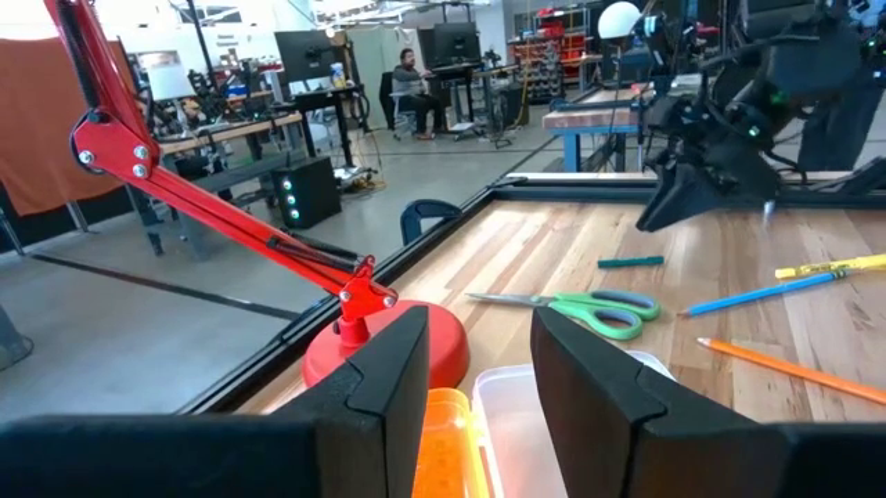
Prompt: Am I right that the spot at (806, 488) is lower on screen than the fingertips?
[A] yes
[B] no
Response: A

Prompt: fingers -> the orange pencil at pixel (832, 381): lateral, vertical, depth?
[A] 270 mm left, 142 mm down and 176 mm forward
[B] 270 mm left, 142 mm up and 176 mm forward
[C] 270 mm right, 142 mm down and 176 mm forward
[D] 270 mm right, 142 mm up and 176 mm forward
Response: C

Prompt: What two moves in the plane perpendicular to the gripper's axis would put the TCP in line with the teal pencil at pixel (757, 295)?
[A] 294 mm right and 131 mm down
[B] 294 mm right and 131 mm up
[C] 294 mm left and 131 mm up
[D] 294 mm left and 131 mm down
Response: A

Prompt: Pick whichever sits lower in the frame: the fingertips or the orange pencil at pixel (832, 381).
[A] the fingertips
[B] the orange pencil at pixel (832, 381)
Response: B

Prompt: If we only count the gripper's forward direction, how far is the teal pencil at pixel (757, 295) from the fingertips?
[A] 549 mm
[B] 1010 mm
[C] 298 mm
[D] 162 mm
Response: C

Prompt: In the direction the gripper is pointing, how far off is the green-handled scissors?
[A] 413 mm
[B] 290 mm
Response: B

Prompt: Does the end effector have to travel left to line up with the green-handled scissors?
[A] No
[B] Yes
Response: A

